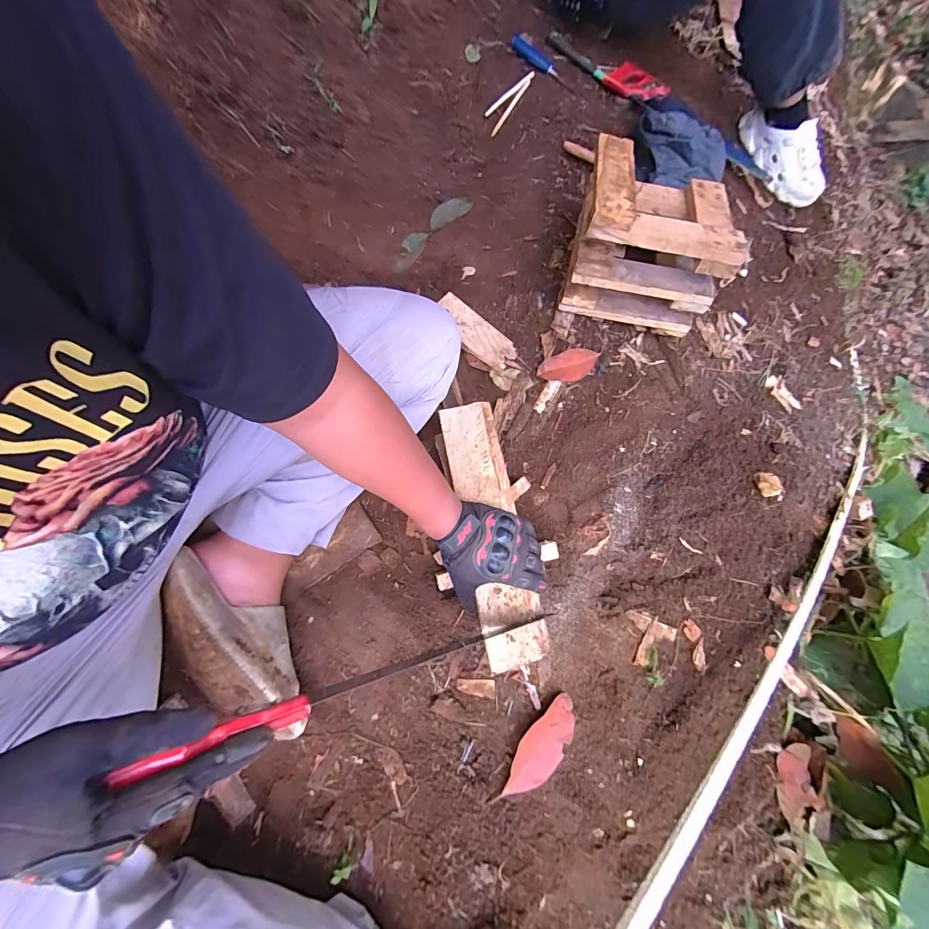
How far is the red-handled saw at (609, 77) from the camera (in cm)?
96.4
